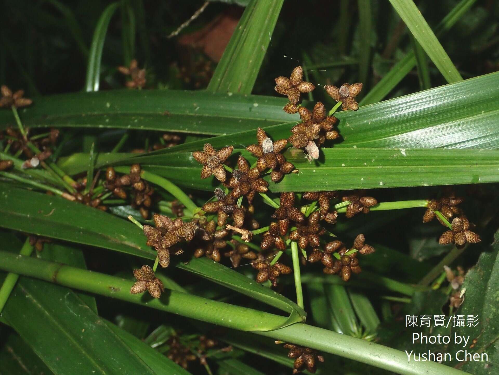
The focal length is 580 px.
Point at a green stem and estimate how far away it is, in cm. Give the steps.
Location: (394, 205)
Opposite edges: (337, 210), (427, 202)
Span in pixels = sqrt((427 - 337)^2 + (210 - 202)^2) = 90 px
Real span ≈ 2.8 cm
Distance = focal length * real span / span in pixels = 580 * 2.8 / 90 = 18.0 cm
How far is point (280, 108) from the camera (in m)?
0.208
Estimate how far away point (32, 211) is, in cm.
21.2
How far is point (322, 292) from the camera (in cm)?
23.1
